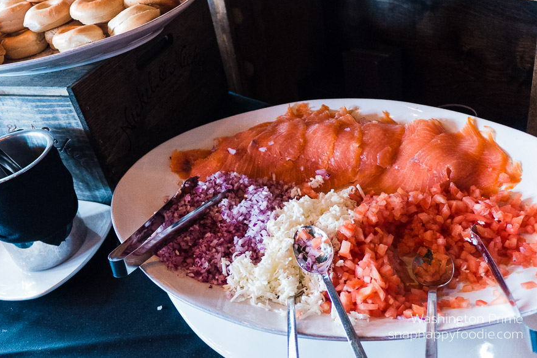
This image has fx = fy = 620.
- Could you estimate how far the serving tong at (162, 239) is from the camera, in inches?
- From the look of it, the serving tong at (162, 239) is 24.4 inches from the camera.
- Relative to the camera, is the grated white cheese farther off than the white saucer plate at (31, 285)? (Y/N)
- N
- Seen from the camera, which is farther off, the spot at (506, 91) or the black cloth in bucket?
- Between the spot at (506, 91) and the black cloth in bucket, the object deeper in the scene is the spot at (506, 91).
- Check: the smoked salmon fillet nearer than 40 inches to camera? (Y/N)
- Y
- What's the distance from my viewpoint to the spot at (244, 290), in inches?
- The spot at (244, 290) lies at roughly 23.0 inches from the camera.
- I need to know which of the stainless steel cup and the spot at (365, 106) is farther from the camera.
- In this photo, of the stainless steel cup and the spot at (365, 106), the more distant one is the spot at (365, 106).
